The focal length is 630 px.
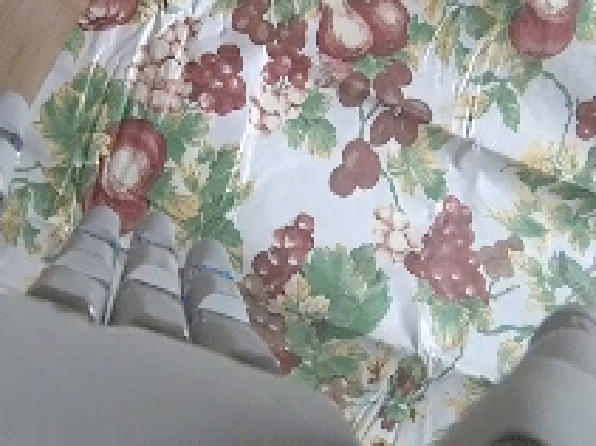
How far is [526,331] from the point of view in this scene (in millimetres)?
593

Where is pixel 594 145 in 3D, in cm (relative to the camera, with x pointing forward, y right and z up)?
(60.9, 28.0, 7.0)

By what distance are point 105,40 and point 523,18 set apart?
38.5cm

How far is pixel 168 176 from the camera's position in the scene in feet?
1.73

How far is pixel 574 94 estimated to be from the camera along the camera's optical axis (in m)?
0.60

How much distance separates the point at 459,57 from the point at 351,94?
0.363 feet

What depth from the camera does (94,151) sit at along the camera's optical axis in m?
0.52

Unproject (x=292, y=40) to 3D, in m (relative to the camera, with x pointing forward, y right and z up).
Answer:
(0.573, -0.007, 0.157)

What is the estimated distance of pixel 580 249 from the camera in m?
0.63

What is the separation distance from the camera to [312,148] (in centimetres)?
56.6

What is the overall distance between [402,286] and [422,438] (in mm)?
127

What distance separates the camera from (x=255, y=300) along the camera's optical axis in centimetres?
54.1

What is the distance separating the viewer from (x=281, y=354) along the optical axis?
1.830 feet

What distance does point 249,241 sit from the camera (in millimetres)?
532

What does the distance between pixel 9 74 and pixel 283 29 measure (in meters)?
0.24

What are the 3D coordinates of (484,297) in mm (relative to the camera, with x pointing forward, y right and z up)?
(593, 170, -62)

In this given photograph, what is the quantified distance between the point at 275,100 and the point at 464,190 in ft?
0.66
